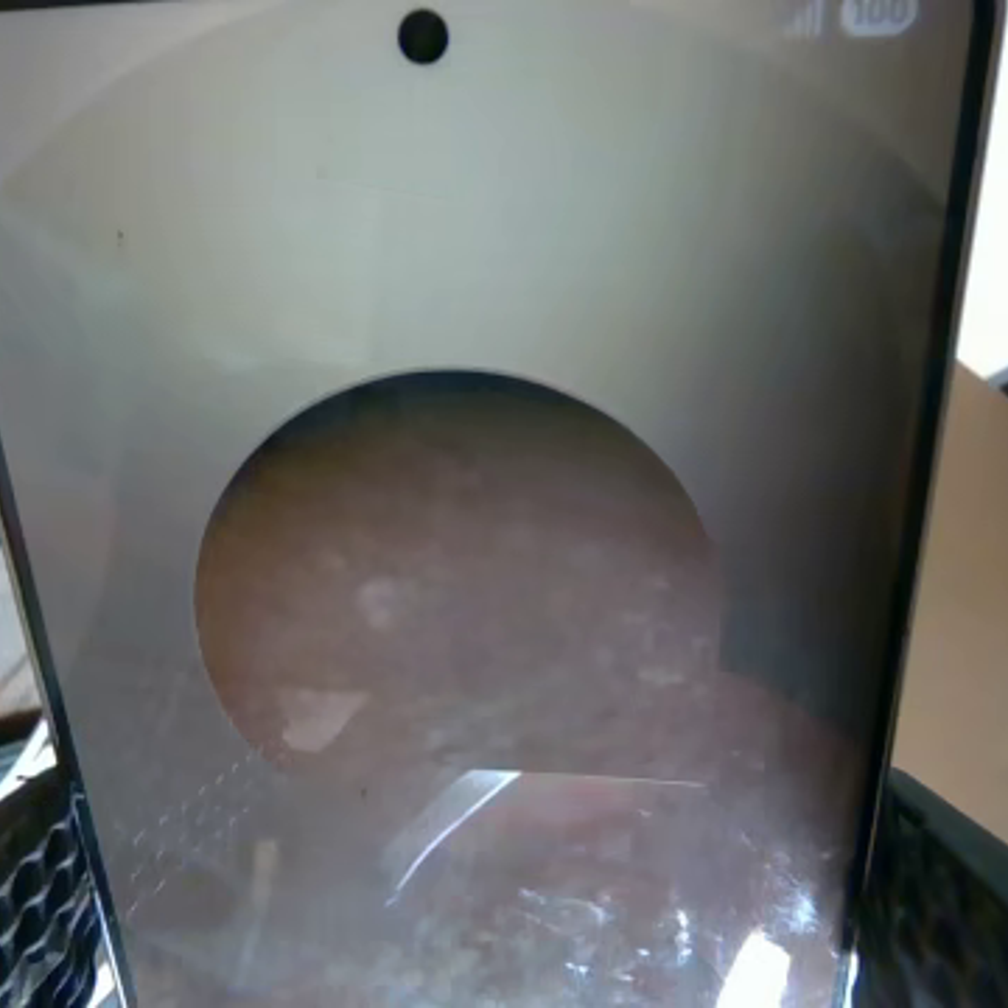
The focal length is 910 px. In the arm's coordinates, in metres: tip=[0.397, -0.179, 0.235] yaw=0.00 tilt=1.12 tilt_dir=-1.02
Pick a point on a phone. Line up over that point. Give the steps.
Phone: at (455, 284)
Spot straight below the gripper: (448, 826)
Offset right in the picture ≈ 0.032 m
Offset up in the picture ≈ 0.035 m
Picture right, in the arm's axes = (cos(yaw), sin(yaw)) = (cos(0.00), sin(0.00)) = (1.000, 0.000)
Picture up, in the arm's axes = (-sin(yaw), cos(yaw)) = (0.000, 1.000)
Move = offset right · picture right + offset up · picture up = 0.032 · (1.000, 0.000) + 0.035 · (0.000, 1.000) = (0.032, 0.035) m
Goal = tip + move = (0.397, -0.179) + (0.032, 0.035) = (0.429, -0.144) m
Distance to move = √(0.032² + 0.035²) = 0.047 m
Already lined up (within 0.02 m)? 0.047 ≥ 0.02, so no
